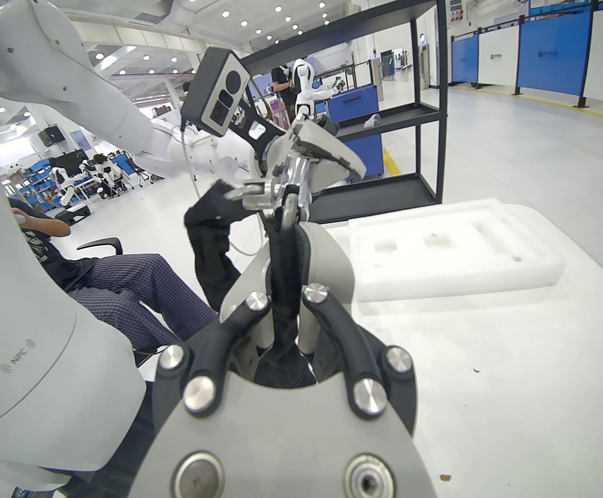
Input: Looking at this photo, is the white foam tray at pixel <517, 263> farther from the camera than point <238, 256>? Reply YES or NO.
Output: NO.
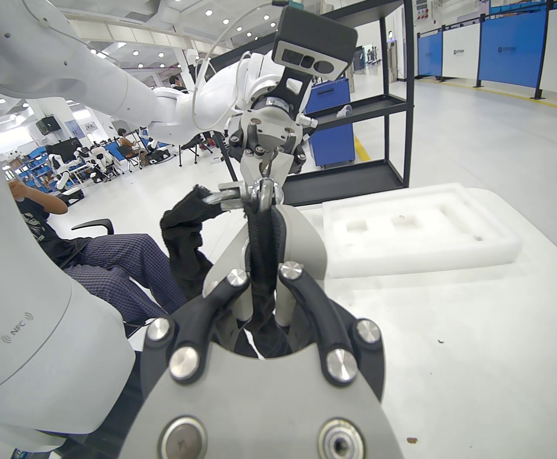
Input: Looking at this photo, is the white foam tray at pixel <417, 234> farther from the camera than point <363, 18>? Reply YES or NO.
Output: NO.
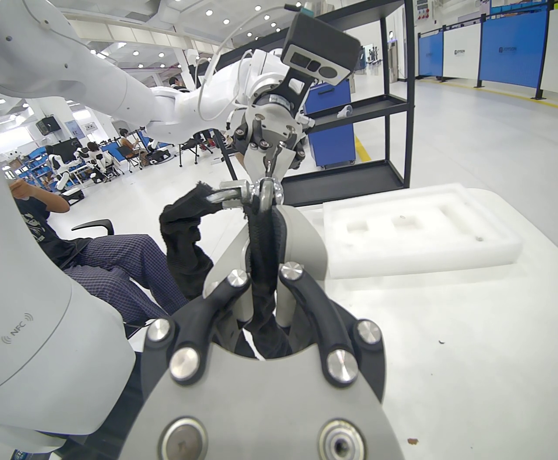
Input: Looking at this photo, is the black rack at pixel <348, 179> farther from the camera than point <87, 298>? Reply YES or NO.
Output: YES.
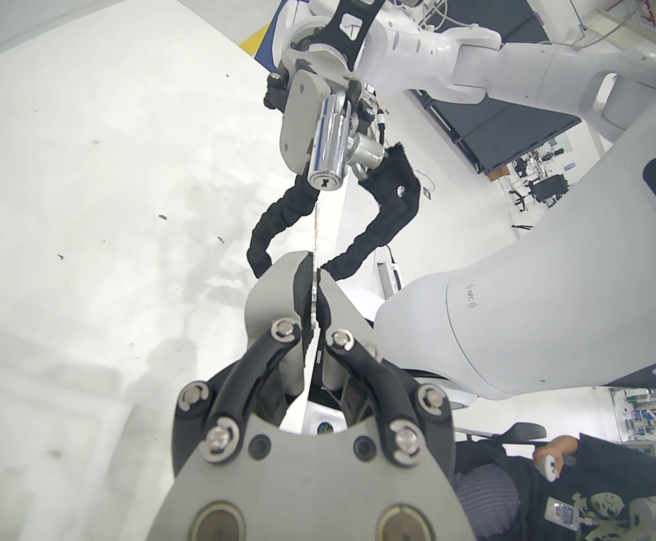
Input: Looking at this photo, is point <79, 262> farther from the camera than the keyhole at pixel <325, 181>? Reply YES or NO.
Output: YES.
